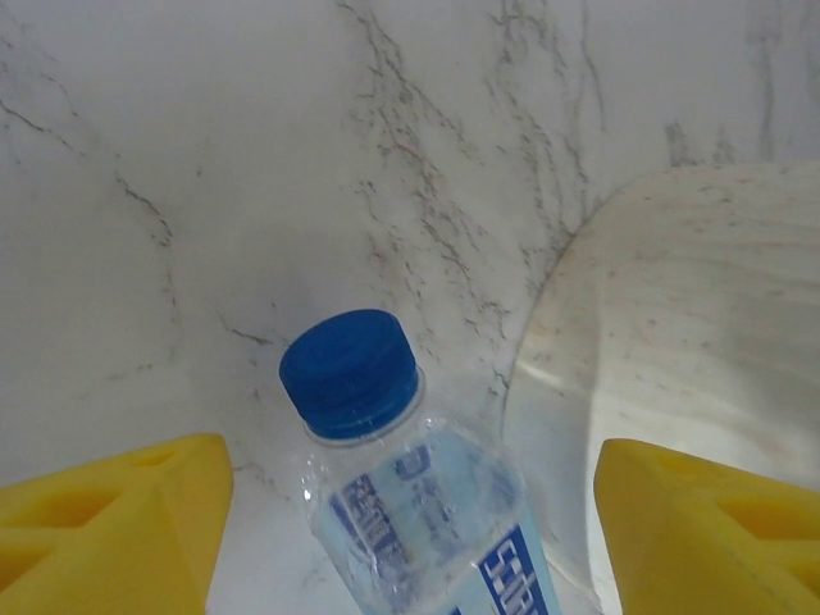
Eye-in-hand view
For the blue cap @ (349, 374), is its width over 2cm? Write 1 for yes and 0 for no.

1

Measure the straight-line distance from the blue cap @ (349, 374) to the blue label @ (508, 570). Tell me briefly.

Straight line: 7.5cm.

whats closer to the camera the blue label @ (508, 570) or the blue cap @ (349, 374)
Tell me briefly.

The blue cap.

